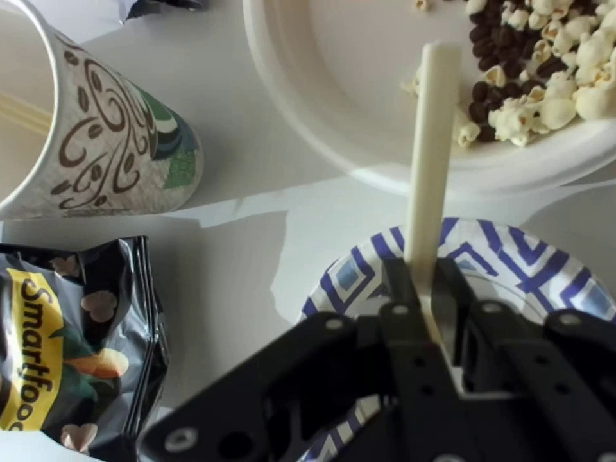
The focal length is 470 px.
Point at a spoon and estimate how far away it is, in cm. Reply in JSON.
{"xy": [434, 128], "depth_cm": 14.7}
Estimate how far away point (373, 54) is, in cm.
24.9
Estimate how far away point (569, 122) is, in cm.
20.9
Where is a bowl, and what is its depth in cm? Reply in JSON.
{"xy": [565, 276], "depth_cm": 18.9}
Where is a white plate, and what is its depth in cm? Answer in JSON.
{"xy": [335, 83], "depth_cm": 25.3}
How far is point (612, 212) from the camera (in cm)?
21.4
